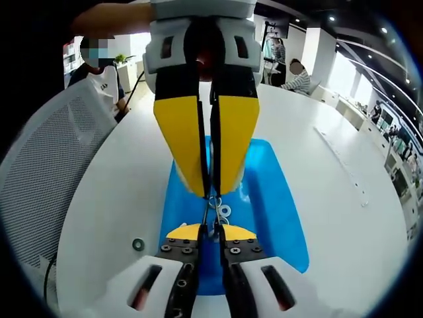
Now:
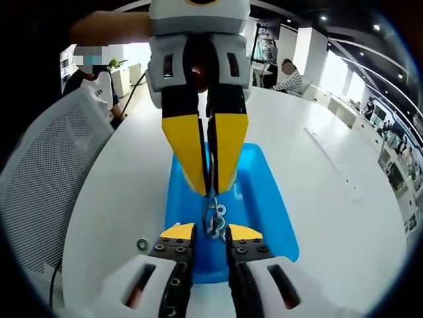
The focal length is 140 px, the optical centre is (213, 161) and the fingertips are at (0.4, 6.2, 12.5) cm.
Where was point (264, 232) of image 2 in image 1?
[271, 237]
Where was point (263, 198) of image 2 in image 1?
[272, 200]
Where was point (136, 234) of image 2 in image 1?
[133, 234]
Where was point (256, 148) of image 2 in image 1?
[266, 145]
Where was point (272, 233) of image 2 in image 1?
[281, 238]
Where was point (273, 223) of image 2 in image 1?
[282, 228]
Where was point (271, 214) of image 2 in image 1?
[281, 218]
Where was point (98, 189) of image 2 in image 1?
[96, 184]
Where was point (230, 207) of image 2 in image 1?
[236, 208]
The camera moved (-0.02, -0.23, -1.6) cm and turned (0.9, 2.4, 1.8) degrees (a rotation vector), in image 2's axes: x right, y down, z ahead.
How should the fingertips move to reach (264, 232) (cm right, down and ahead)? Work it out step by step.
In image 1: (271, 237)
Lens distortion: too large to triangulate
Depth ~ 15.1 cm
Right of the camera ~ 6.5 cm
Down from the camera ~ 8.9 cm
From the fingertips = (right, down, depth) - fingertips = (6.5, 8.9, 15.1) - (0.4, 6.2, 12.5) = (6.1, 2.7, 2.6) cm
Would the fingertips close on that exact spot? no
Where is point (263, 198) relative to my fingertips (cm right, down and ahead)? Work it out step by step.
In image 1: (272, 200)
Lens distortion: small
Corrected for the turn = (272, 200) rotated by (-0.9, -2.4, -1.8) degrees = (267, 200)
Parallax in x = 267 - 263 = 4 px, too small to triangulate
Depth ~ 17.0 cm
Right of the camera ~ 6.6 cm
Down from the camera ~ 4.8 cm
From the fingertips = (right, down, depth) - fingertips = (6.6, 4.8, 17.0) - (0.4, 6.2, 12.5) = (6.2, -1.4, 4.5) cm
Would the fingertips close on that exact spot? no
